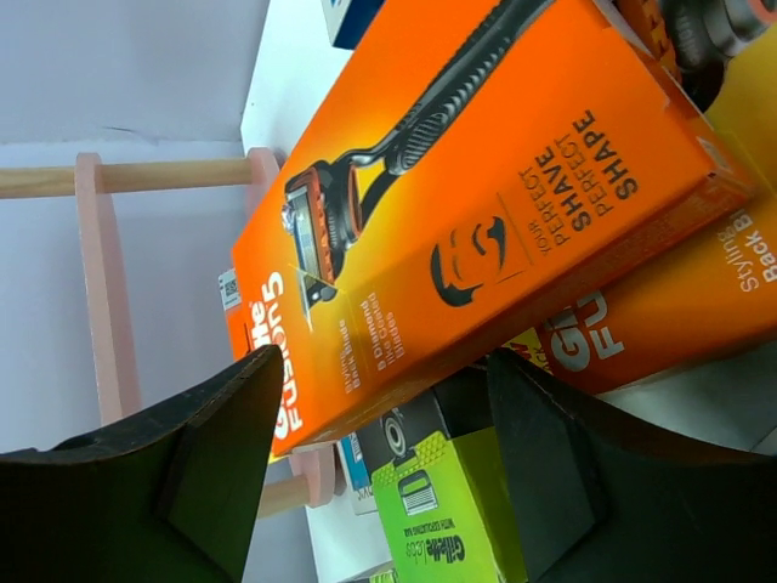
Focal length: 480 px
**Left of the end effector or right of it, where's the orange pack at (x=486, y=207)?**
The orange pack at (x=486, y=207)? right.

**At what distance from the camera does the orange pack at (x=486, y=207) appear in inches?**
Its depth is about 4 inches.

